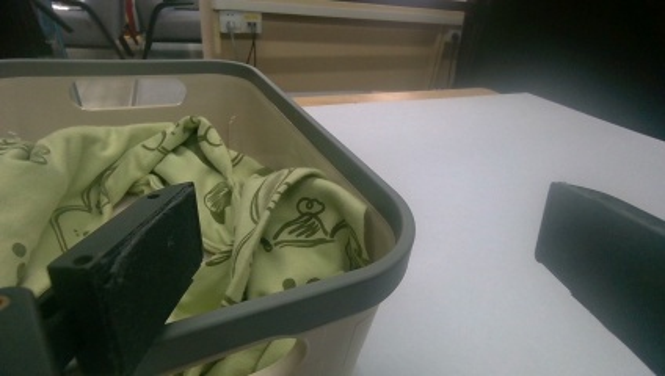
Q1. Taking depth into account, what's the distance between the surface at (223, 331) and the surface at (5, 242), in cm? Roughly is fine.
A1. 14 cm

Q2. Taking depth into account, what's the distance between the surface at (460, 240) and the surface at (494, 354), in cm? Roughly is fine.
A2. 9 cm

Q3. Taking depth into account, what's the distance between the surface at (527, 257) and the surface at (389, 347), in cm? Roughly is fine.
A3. 14 cm

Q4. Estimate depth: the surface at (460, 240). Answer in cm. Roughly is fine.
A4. 26 cm

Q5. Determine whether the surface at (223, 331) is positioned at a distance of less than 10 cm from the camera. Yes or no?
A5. yes

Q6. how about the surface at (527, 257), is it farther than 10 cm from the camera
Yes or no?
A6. yes

